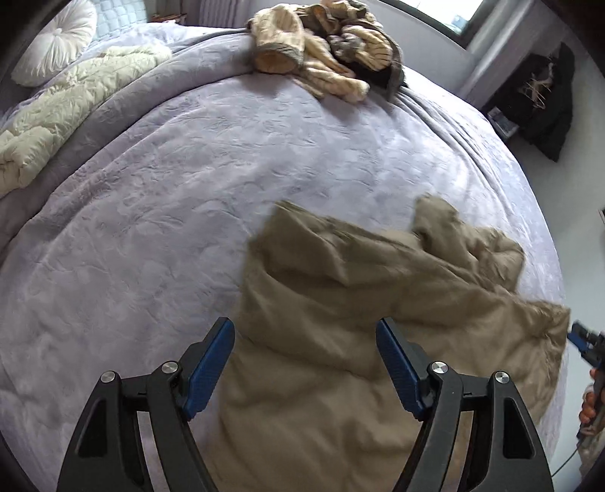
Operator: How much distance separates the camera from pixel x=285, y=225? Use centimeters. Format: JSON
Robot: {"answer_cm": 21.0}
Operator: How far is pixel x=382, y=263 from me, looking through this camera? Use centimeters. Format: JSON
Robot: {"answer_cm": 20.5}
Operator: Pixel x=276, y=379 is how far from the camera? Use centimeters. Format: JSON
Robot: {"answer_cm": 16.7}
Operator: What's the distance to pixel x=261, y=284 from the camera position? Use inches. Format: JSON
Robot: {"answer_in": 7.8}
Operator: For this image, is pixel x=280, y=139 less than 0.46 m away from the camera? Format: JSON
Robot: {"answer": true}
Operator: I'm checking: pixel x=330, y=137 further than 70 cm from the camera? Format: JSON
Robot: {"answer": false}
